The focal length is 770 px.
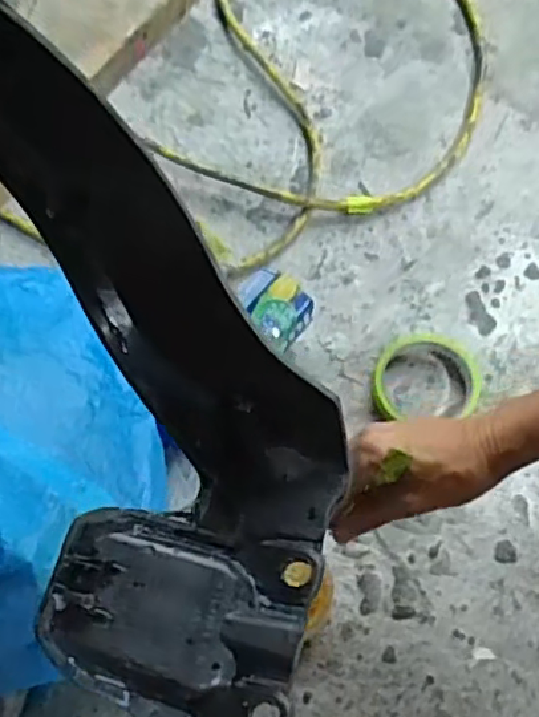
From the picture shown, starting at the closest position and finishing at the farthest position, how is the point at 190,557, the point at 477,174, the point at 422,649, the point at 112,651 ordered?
the point at 112,651 < the point at 190,557 < the point at 422,649 < the point at 477,174

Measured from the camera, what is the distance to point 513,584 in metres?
0.635

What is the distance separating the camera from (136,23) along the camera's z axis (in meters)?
0.353

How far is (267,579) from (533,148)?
670 mm

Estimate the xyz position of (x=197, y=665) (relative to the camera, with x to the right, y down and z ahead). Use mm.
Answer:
(-22, 93, 222)

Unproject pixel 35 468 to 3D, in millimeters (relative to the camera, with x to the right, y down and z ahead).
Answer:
(-163, 77, 517)

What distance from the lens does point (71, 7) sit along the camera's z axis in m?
0.352

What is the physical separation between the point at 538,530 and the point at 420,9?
21.36 inches

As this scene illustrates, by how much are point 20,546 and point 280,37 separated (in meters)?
0.614

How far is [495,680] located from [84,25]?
1.785 ft

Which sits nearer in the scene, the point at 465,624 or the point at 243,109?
the point at 465,624

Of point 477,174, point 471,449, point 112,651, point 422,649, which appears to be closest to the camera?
point 112,651

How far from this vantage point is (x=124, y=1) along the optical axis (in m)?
0.354

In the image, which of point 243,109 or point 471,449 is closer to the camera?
point 471,449

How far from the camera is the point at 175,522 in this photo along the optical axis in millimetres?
241

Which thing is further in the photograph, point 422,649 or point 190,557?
point 422,649

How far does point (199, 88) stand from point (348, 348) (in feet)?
1.056

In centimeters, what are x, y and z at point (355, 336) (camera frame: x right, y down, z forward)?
(7.6, -1.7, 71.7)

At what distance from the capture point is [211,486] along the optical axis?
24.9cm

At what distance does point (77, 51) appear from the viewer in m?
0.347

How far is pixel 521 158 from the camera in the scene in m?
0.793

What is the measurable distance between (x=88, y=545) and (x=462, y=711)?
18.73 inches

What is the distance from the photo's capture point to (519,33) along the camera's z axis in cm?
84.4
